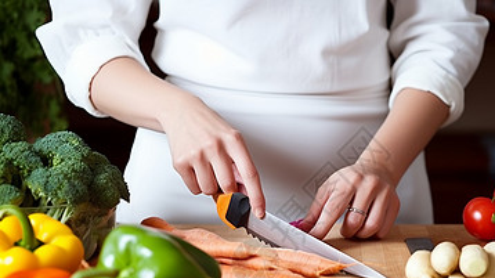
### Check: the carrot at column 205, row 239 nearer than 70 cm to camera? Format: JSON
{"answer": false}

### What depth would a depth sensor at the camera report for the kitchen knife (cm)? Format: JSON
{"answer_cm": 138}

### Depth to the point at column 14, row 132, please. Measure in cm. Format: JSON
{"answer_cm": 134}

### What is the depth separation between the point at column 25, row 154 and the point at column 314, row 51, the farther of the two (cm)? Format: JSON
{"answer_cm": 23}

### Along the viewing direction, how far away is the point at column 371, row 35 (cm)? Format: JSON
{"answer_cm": 158}

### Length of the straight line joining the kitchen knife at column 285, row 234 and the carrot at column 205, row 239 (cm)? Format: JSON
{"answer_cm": 8}

